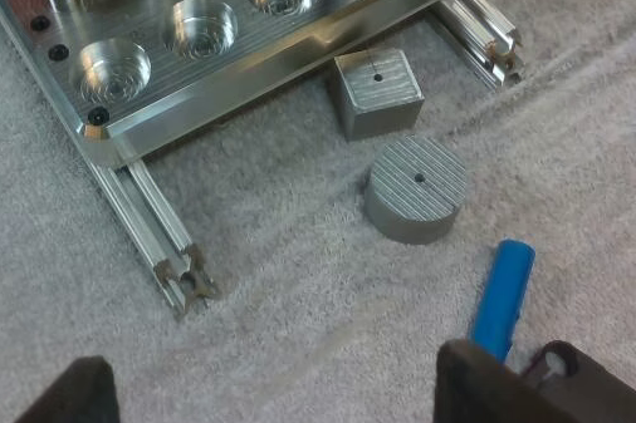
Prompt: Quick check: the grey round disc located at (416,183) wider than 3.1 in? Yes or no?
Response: no

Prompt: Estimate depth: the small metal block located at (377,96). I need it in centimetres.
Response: Depth: 41.0 cm.

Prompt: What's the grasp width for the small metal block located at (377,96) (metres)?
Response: Looks like 0.045 m.

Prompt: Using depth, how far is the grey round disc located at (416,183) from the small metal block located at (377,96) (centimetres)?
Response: I get 5.5 cm.

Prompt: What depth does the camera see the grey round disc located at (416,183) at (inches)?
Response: It's 15.2 in away.

